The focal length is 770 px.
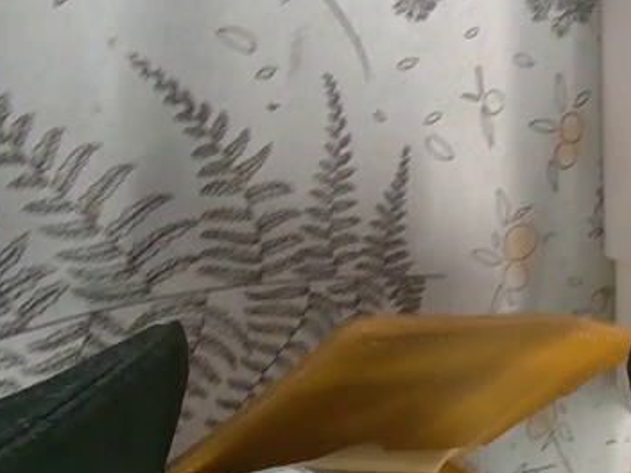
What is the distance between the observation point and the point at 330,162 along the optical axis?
0.597 ft

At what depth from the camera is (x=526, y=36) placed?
203 millimetres

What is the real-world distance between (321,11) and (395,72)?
0.93 inches

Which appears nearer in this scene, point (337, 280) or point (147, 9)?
point (147, 9)

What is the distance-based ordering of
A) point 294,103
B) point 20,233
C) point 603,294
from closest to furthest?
point 20,233, point 294,103, point 603,294

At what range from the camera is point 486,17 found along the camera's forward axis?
195mm

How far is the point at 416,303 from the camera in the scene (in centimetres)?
20.2

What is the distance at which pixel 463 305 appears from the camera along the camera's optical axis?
21.0 centimetres

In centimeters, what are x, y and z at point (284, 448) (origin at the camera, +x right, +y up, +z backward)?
(-0.6, -4.3, -15.8)

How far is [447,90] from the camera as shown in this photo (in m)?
0.194

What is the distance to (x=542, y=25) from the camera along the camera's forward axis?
205mm

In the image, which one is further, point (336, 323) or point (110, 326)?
point (336, 323)

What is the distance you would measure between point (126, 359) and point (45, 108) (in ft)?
0.179

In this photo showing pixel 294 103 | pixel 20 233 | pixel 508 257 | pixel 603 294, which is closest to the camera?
pixel 20 233

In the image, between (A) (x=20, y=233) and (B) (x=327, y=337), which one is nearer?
(A) (x=20, y=233)

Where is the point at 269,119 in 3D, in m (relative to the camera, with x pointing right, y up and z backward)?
(-0.009, 0.026, -0.173)

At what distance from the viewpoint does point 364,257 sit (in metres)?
0.191

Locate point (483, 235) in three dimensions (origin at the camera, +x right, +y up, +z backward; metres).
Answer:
(0.047, 0.000, -0.209)

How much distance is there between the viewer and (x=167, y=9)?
0.519ft

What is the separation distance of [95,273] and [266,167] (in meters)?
0.042

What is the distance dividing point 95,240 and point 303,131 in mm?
51

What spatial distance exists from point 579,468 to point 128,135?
7.21 inches
